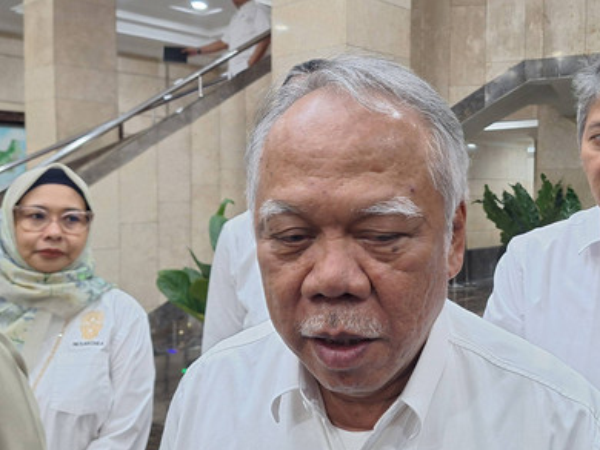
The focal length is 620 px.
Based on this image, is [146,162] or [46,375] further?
[146,162]

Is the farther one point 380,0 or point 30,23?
point 30,23

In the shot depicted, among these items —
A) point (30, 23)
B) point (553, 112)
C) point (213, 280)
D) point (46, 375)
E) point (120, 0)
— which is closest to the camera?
point (46, 375)

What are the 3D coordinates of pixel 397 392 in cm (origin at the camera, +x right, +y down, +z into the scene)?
(14, 24, 89)

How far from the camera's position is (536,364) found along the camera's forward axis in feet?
2.97

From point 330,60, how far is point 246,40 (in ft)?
18.4

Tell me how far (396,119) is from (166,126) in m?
5.21

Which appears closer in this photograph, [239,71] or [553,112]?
[553,112]

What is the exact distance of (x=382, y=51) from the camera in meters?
4.16

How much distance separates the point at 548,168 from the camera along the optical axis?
13.0ft

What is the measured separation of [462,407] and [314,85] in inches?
19.2

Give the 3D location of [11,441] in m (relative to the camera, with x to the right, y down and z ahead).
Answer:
(-0.45, 0.34, 1.00)

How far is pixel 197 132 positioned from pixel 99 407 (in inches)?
164

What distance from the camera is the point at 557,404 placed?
0.84 metres

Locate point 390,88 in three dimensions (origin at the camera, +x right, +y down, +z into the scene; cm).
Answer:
(12, -18, 82)

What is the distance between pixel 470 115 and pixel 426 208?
11.8 ft

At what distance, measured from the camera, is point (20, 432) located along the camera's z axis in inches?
40.3

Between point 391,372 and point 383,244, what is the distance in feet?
0.57

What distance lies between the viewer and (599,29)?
3.89m

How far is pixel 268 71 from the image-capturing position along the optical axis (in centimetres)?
560

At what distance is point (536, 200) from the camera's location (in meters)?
3.99

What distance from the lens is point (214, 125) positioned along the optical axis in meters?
5.71

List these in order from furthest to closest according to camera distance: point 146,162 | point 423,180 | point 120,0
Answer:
1. point 120,0
2. point 146,162
3. point 423,180
